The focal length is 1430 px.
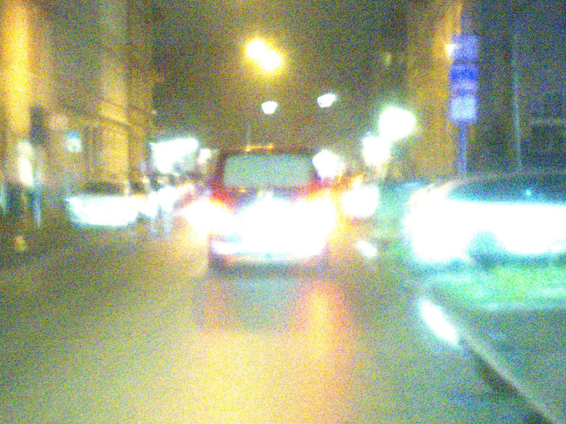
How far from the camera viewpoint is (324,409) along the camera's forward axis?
9.63 meters

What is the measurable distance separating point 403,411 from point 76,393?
2.31m

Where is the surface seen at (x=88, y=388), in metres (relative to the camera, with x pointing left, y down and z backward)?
(1.40, 1.26, -10.29)

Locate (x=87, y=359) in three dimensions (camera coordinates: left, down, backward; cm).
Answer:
(165, 124, -1212)

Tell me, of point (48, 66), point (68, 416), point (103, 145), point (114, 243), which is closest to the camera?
point (68, 416)

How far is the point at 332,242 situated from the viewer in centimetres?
2077

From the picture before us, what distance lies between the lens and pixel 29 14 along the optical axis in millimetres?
50306

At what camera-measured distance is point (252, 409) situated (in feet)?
30.9

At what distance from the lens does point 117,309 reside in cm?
1661

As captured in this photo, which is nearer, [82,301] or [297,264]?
[82,301]

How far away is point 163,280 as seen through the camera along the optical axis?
2073 centimetres

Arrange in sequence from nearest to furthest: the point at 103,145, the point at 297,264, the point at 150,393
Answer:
1. the point at 150,393
2. the point at 297,264
3. the point at 103,145

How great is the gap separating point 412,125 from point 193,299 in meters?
48.7

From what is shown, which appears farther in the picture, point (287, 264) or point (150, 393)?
point (287, 264)

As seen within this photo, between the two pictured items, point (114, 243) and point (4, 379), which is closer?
point (4, 379)

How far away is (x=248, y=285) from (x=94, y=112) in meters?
37.6

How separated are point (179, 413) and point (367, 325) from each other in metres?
6.02

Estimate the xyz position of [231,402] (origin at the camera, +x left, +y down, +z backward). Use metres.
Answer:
(0.35, 1.29, -9.73)

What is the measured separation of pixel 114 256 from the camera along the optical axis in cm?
4079

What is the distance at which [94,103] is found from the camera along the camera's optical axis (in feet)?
188

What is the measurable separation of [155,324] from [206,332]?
116 centimetres

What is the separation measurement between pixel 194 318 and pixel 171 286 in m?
4.91

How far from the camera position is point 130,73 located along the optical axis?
79111mm
